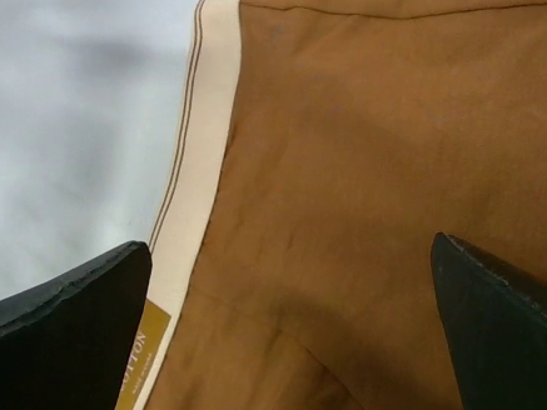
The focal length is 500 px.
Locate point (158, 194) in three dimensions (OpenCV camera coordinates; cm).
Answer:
(-5.5, -0.5, 24.5)

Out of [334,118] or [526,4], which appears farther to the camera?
[334,118]

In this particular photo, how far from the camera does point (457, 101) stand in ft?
0.486

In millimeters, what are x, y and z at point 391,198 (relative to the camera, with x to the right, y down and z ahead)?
(38, -2, 156)

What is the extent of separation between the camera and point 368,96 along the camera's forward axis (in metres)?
0.170

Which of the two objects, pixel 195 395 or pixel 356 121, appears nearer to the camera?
pixel 356 121

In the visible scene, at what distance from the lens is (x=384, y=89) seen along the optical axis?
166 mm

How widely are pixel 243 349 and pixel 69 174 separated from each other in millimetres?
180

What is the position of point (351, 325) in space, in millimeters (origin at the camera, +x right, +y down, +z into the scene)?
(25, 39, 159)

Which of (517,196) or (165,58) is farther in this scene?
(165,58)

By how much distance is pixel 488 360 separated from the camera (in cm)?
10.4

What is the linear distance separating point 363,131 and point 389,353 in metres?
0.073

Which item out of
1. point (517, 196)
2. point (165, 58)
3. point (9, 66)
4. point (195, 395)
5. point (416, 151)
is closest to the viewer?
point (517, 196)

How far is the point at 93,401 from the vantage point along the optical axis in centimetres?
11.5

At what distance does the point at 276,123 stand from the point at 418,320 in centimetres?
9.6

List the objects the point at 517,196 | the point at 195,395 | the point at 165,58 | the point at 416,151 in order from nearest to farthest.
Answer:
the point at 517,196, the point at 416,151, the point at 195,395, the point at 165,58

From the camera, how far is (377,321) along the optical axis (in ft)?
0.501

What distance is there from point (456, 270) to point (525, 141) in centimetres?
4.0

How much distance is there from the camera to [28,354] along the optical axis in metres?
0.090

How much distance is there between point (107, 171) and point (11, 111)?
15.8 cm

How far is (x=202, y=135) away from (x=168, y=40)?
0.065m

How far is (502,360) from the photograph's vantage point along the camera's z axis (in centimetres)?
9.6

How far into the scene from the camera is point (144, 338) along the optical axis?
0.761 ft
